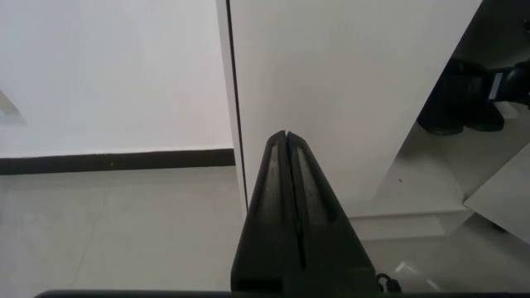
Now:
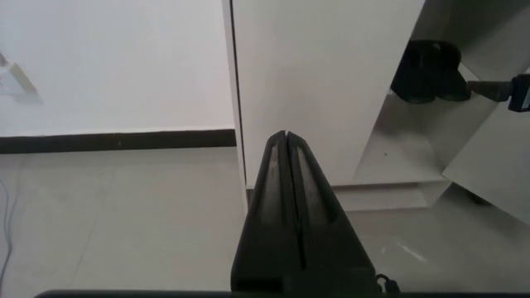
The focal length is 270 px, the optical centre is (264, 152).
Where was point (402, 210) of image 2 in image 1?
[418, 239]
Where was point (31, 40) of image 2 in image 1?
[7, 57]
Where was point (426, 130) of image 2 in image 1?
[446, 152]
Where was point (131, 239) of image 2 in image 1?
[122, 273]
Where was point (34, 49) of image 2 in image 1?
[11, 67]
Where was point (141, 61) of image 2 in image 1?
[130, 79]
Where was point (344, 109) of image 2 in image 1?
[361, 145]
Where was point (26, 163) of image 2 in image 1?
[11, 185]
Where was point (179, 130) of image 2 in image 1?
[175, 150]
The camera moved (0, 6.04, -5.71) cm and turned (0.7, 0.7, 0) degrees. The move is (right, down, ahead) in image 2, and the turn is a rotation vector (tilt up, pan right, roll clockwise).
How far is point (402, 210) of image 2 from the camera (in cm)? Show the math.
Same point in image 1: (418, 239)
Lens distortion: small
Without the rotation = (418, 239) rotated by (-0.7, -0.7, 0) degrees = (414, 242)
Disparity in y = 242 - 210 = 32 px
Pixels from centre = 242 - 152 = 90 px
Depth = (focal length * move down - pixels from centre * move ahead) / disparity = (270 * 6.04 - 90 * (-5.71)) / 32 = (1630.8 - (-513.9)) / 32 = 2144.7 / 32 = 67.0 cm
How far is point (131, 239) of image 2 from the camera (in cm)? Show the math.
Same point in image 1: (122, 273)
Lens distortion: small
Without the rotation = (122, 273) rotated by (-0.7, -0.7, 0) degrees = (117, 278)
Disparity in y = 278 - 239 = 39 px
Pixels from centre = 278 - 152 = 126 px
Depth = (focal length * move down - pixels from centre * move ahead) / disparity = (270 * 6.04 - 126 * (-5.71)) / 39 = (1630.8 - (-719.46)) / 39 = 2350.26 / 39 = 60.3 cm
